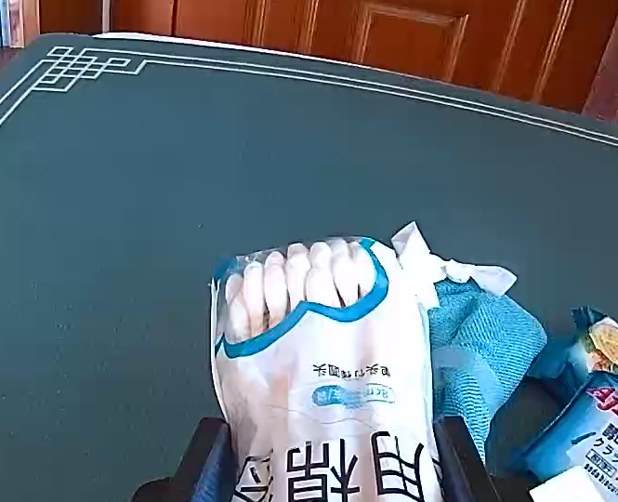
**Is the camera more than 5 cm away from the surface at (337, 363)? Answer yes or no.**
yes

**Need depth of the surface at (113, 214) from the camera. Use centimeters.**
27.1

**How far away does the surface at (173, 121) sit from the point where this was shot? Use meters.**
0.342

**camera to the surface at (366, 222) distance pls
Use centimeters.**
29.1

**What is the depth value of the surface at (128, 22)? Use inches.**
35.9

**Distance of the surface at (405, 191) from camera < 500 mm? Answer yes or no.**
yes

